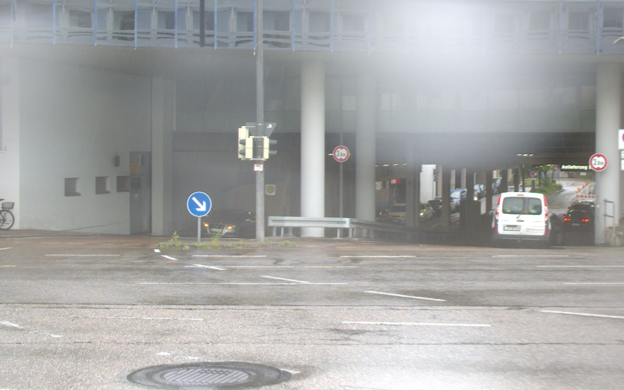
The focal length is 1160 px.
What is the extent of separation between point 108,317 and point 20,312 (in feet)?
3.81

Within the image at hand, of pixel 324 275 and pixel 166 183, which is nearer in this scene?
pixel 324 275

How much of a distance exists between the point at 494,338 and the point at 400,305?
2646mm

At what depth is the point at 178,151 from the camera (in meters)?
49.1

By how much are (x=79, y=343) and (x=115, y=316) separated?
73.3 inches

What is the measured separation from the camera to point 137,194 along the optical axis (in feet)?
152

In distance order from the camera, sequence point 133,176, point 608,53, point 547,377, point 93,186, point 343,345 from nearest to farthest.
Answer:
point 547,377
point 343,345
point 608,53
point 93,186
point 133,176

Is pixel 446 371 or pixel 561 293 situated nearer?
pixel 446 371

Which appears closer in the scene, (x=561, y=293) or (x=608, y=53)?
(x=561, y=293)

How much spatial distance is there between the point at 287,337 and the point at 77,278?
23.0 ft

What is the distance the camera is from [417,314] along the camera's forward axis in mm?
12461

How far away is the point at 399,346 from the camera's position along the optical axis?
10.3 metres

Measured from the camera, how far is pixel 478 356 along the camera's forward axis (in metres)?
9.72

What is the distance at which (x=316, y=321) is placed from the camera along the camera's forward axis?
39.3 feet

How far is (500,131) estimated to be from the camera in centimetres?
4745

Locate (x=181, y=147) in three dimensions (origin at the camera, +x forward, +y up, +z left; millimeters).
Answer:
(49243, 2030, 5547)

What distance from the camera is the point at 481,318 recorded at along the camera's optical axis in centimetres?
1209

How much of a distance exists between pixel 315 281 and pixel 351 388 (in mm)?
8115

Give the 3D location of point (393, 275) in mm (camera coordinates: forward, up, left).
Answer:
(17470, -1217, -1231)

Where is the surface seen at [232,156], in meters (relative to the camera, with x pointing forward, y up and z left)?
(57.11, 1.89, 3.91)

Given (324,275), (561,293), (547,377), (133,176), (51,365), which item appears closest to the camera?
(547,377)

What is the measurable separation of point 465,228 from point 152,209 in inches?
909

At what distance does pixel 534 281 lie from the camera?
16413 mm
